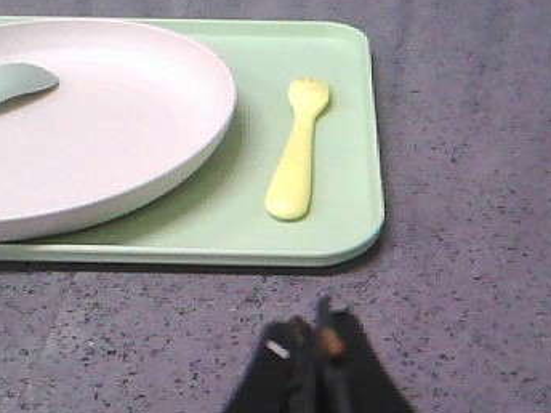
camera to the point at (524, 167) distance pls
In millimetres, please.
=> 432
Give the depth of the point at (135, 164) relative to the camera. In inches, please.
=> 17.2
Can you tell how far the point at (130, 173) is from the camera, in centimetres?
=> 42.9
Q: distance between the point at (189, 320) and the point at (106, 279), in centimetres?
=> 4.9
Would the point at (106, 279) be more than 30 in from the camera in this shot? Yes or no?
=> No.
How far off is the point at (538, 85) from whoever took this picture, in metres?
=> 0.508
